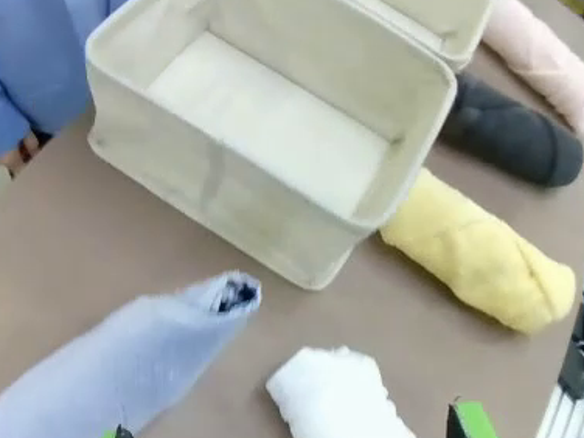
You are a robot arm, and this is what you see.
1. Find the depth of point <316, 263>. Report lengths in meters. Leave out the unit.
0.488
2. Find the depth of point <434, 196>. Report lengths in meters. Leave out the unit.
0.532
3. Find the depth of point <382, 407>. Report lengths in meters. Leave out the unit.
0.443
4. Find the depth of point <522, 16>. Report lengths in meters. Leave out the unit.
0.718
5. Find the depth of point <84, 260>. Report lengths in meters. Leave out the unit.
0.479
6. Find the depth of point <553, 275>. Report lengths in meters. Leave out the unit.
0.532
